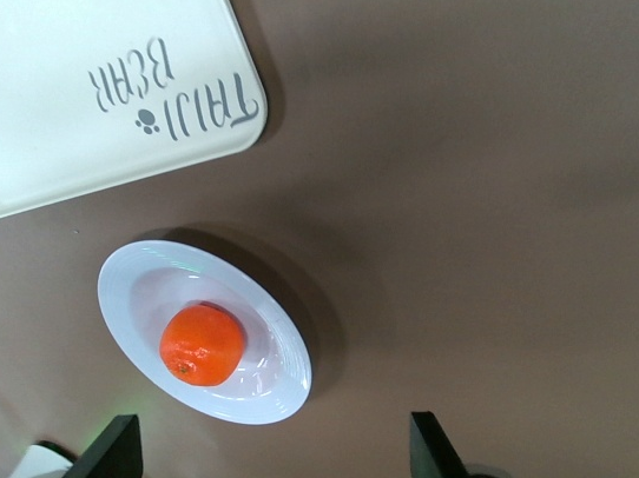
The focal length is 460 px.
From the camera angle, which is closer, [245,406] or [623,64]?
[623,64]

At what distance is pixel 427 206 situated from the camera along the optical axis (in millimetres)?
301

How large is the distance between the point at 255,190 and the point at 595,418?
1.015 feet

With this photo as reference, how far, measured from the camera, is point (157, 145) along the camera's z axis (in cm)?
34.9

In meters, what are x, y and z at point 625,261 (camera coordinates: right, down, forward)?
(0.183, 0.014, 0.275)

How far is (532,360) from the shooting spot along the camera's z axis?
336 millimetres

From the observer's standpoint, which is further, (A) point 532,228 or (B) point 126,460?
(A) point 532,228

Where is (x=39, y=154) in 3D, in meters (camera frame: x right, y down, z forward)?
(-0.249, -0.075, 0.398)

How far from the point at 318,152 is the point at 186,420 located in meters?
0.427

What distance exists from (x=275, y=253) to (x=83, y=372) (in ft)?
1.333

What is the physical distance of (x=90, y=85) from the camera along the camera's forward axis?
341 millimetres

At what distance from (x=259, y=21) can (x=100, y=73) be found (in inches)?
5.41

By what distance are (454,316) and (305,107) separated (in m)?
0.184

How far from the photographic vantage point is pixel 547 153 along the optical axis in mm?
259

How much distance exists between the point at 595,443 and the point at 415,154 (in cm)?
27.3

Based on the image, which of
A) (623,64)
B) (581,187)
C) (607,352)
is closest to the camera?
(623,64)

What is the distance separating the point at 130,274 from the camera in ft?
1.321

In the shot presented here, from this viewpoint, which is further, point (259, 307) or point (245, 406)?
point (245, 406)

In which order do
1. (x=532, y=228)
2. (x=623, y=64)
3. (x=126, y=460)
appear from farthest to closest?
(x=532, y=228) > (x=623, y=64) > (x=126, y=460)

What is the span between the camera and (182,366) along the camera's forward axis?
0.395 metres

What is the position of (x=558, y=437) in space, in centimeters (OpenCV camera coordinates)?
(19.3, 16.1, 36.6)

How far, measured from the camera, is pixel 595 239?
274 millimetres

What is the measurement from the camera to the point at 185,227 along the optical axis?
388 millimetres
